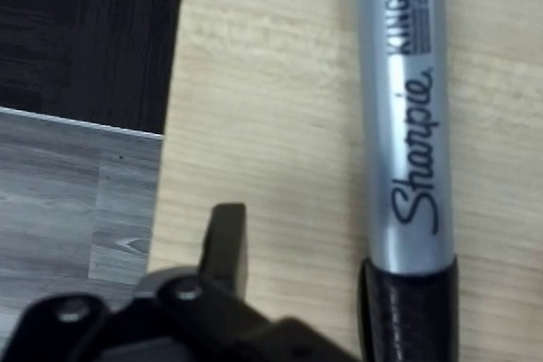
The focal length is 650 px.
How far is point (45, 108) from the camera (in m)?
1.005
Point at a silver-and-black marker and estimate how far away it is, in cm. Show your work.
Position in the image: (406, 293)
Opposite edges: (364, 128), (448, 126)
Size in the image = sqrt((448 - 364)^2 + (128 - 126)^2) = 84 px
Actual size: about 1.9 cm
Depth = focal length * actual size / size in the image = 650 * 1.9 / 84 = 14.7 cm
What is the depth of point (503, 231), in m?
0.177
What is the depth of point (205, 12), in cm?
16.5
